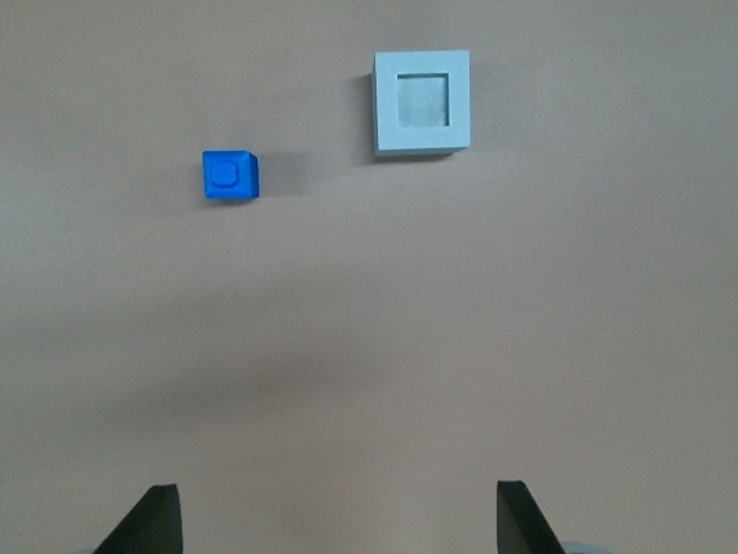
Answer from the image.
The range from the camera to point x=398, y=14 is 0.58 m.
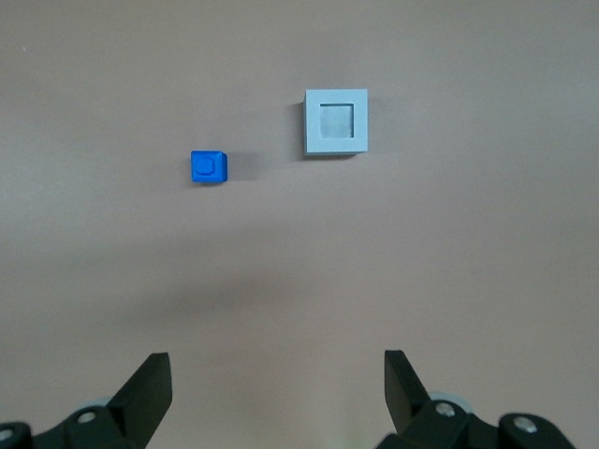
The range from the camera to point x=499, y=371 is 0.68 m.
